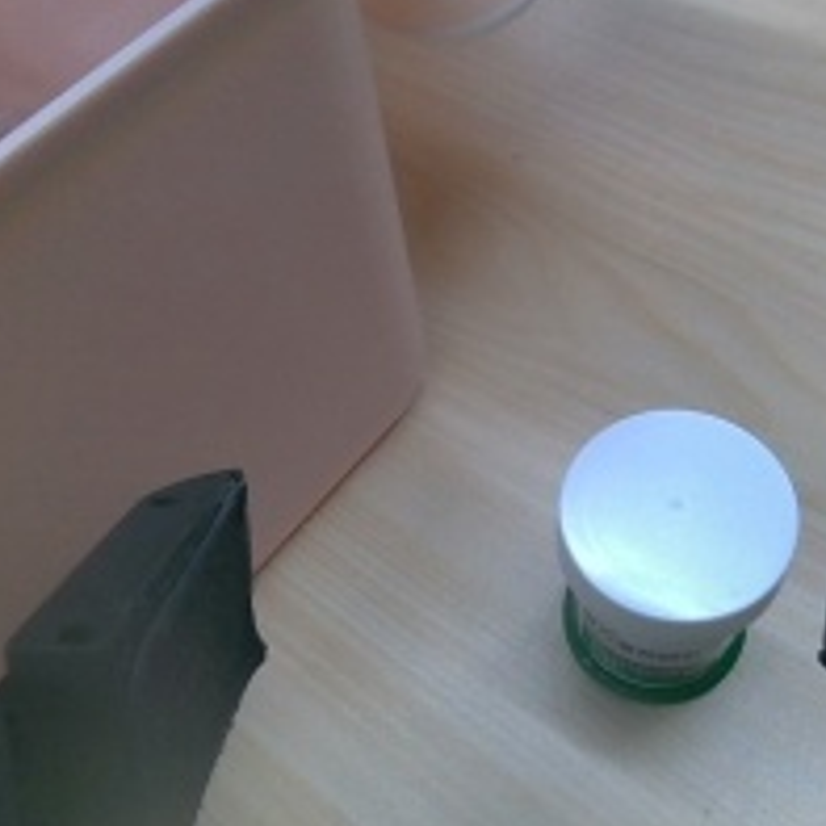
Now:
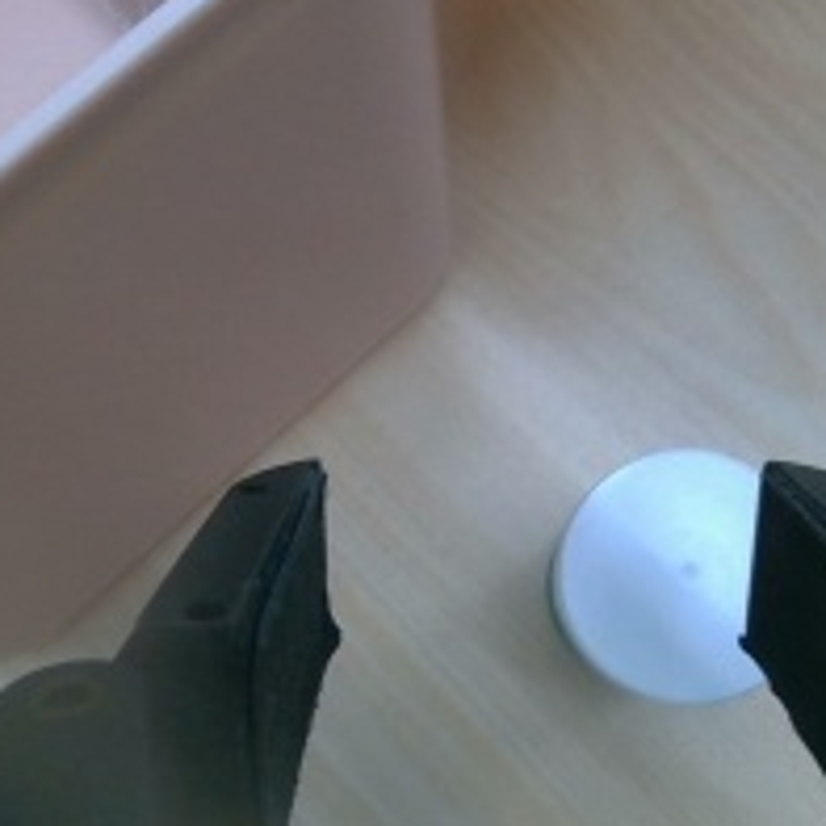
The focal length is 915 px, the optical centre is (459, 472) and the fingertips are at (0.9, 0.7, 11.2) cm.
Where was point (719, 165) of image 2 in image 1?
[645, 266]
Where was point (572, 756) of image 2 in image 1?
[625, 794]
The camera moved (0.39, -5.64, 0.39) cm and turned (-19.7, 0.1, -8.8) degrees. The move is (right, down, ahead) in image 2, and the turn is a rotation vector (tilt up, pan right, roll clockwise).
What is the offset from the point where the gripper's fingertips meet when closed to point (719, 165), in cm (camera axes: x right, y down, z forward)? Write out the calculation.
Same point in image 1: (645, 266)
Lens distortion: small
Without the rotation = (645, 266) rotated by (19.7, -0.1, 8.8) degrees = (731, -68)
Shift in y = -68 - 165 = -233 px
Pixels from centre = -68 - 472 = -540 px
Depth = (focal length × move down - pixels from centre × move ahead) / shift = (915 × (-5.64) - (-540) × 0.39) / (-233) = (-5160.6 - (-210.6)) / (-233) = -4950 / (-233) = 21.2 cm
Right of the camera = (x - centre x) × depth / focal length = (719 - 459) × 21.2 / 915 = 6.0 cm
Down from the camera = (y - centre y) × depth / focal length = (165 - 472) × 21.2 / 915 = -7.1 cm
Offset = (right, down, depth) - fingertips = (6.0, -7.1, 21.2) - (0.9, 0.7, 11.2) = (5.1, -7.8, 10.0) cm
Between the fingers? no
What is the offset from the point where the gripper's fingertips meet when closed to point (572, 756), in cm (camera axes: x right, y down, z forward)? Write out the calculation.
Same point in image 1: (625, 794)
Lens distortion: small
Without the rotation = (625, 794) rotated by (19.7, -0.1, 8.8) degrees = (589, 488)
Shift in y = 488 - 756 = -268 px
Pixels from centre = 488 - 472 = 16 px
Depth = (focal length × move down - pixels from centre × move ahead) / shift = (915 × (-5.64) - 16 × 0.39) / (-268) = (-5160.6 - 6.24) / (-268) = -5166.84 / (-268) = 19.3 cm
Right of the camera = (x - centre x) × depth / focal length = (572 - 459) × 19.3 / 915 = 2.4 cm
Down from the camera = (y - centre y) × depth / focal length = (756 - 472) × 19.3 / 915 = 6.0 cm
Offset = (right, down, depth) - fingertips = (2.4, 6.0, 19.3) - (0.9, 0.7, 11.2) = (1.5, 5.3, 8.1) cm
Between the fingers? no
